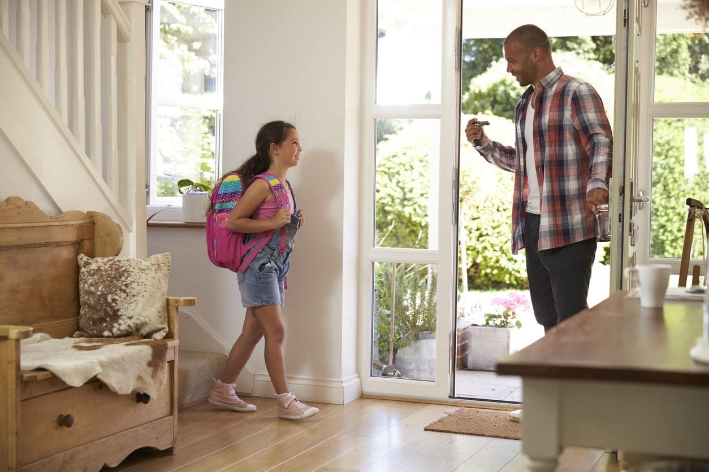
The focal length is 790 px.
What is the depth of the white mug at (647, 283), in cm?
168.5
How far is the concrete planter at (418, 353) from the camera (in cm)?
395.5
